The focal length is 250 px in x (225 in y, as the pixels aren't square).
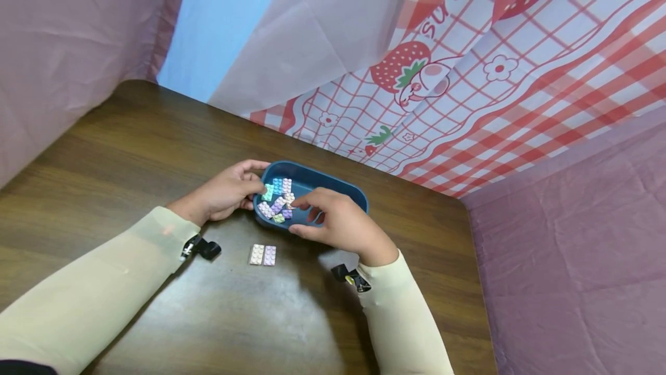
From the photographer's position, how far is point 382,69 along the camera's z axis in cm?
46.4

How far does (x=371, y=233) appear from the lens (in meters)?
0.39

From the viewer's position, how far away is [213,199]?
0.42 m

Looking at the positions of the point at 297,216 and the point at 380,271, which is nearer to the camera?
the point at 380,271

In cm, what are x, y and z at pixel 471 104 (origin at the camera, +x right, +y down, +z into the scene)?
(27.8, -17.6, 48.7)

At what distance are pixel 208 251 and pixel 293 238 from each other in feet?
0.58

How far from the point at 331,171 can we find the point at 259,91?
0.27m

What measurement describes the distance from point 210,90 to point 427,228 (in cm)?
66.7

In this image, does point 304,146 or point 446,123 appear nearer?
point 446,123

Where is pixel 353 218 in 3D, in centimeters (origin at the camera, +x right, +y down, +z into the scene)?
(4.1, 5.4, 39.0)

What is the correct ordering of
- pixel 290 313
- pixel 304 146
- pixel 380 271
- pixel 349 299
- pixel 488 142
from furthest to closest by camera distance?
pixel 304 146 → pixel 488 142 → pixel 349 299 → pixel 290 313 → pixel 380 271

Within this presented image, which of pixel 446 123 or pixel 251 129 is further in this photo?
pixel 251 129

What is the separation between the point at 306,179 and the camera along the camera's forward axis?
59.6 cm

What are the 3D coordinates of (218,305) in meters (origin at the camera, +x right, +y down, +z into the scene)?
(-0.182, 0.219, 0.421)

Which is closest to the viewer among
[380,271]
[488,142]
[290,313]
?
[380,271]

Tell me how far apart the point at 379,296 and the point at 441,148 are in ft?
1.37

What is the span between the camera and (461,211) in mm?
801

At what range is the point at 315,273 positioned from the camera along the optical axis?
0.52 meters

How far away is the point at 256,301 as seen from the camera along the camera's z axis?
446mm

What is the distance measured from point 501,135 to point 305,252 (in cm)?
51.6

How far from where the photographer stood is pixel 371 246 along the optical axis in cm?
38.7

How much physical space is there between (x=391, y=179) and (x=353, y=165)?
0.12m

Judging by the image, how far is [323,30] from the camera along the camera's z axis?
402 millimetres
